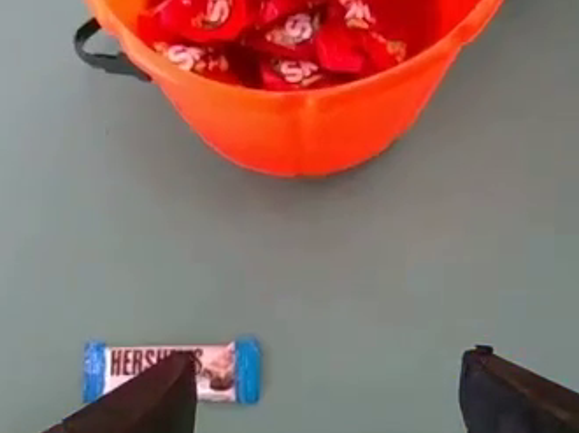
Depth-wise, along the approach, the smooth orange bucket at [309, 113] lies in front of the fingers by 11 cm.
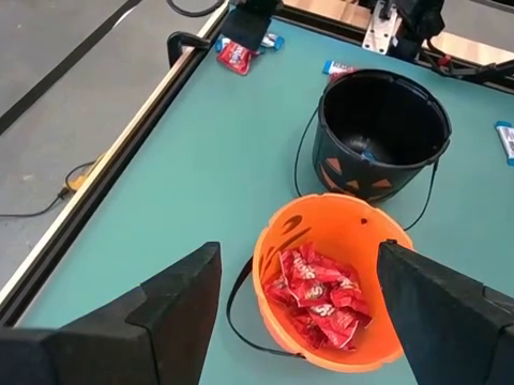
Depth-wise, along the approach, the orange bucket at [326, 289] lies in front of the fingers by 27 cm.
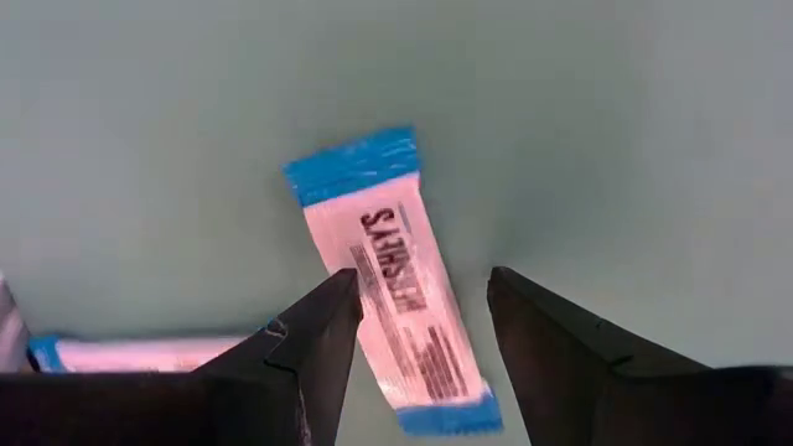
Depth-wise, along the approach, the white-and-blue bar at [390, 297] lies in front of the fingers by 1 cm.
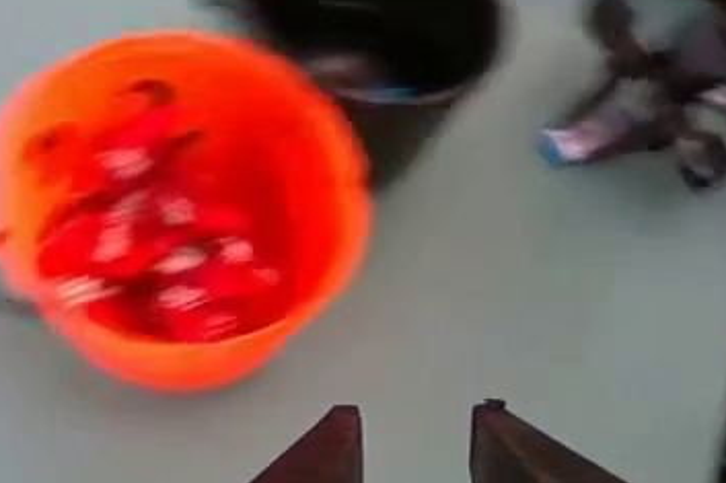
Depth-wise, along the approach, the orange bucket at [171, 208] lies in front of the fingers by 30 cm.
